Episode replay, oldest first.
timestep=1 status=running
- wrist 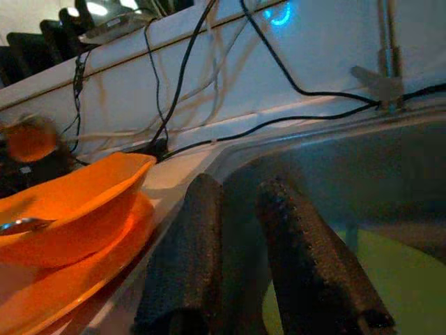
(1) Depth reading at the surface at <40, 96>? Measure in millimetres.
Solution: 644 millimeters
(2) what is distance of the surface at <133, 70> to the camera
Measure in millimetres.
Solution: 536 millimeters
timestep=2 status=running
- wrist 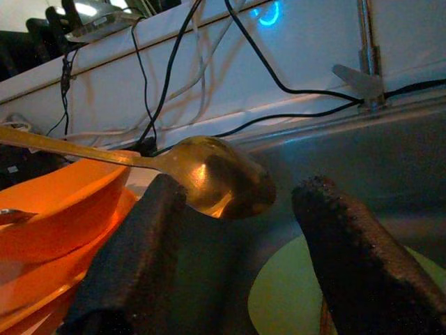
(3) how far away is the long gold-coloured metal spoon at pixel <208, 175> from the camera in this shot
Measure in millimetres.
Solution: 137 millimeters
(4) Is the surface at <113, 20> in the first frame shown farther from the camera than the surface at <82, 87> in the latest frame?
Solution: nope
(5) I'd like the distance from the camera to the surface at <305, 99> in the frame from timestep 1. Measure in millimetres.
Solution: 467 millimeters
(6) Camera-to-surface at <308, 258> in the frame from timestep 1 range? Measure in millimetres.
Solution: 63 millimeters
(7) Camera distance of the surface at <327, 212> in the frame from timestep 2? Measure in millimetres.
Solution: 80 millimeters
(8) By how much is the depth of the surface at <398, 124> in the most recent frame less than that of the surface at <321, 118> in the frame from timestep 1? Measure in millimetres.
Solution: 93 millimeters
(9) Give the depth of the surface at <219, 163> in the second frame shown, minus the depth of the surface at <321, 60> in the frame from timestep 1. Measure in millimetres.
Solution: -297 millimeters
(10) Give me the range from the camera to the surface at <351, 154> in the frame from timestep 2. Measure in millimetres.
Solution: 385 millimeters
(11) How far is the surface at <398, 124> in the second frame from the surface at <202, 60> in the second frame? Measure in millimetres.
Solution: 318 millimeters
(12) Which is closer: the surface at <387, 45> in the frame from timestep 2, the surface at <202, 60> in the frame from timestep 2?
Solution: the surface at <387, 45> in the frame from timestep 2
